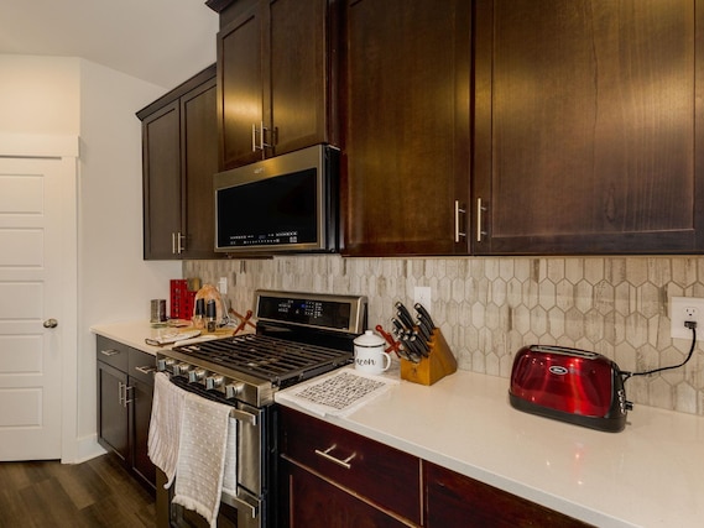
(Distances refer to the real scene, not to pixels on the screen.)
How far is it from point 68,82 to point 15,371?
6.20 ft

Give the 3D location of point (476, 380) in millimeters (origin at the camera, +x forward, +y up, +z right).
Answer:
(1437, -425, 456)

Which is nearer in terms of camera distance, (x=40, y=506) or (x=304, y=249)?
(x=304, y=249)

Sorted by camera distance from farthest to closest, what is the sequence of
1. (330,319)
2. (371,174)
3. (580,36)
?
(330,319), (371,174), (580,36)

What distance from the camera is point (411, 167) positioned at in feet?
4.18

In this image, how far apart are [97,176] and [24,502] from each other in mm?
1948

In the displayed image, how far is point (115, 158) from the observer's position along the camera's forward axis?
269cm

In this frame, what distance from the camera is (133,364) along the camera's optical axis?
84.1 inches

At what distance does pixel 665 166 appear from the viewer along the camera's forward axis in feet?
2.82

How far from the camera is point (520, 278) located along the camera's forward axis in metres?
1.40

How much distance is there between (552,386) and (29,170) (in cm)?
308

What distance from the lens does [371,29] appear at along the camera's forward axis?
1375 millimetres

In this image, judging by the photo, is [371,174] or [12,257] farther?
[12,257]

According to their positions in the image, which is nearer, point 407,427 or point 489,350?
point 407,427

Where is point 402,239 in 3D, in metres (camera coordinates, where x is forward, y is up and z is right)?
(1.30, 0.08, 0.17)

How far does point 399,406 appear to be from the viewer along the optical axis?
1.20m

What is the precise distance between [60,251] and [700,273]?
3.15 meters

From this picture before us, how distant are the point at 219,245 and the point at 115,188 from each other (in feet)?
4.37

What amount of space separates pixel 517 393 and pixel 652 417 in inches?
14.3

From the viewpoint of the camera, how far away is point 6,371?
247 centimetres

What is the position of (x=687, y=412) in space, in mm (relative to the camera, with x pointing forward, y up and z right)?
(1124, -421, 951)

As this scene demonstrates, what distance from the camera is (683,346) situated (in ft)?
3.68

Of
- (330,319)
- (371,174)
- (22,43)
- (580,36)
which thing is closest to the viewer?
(580,36)
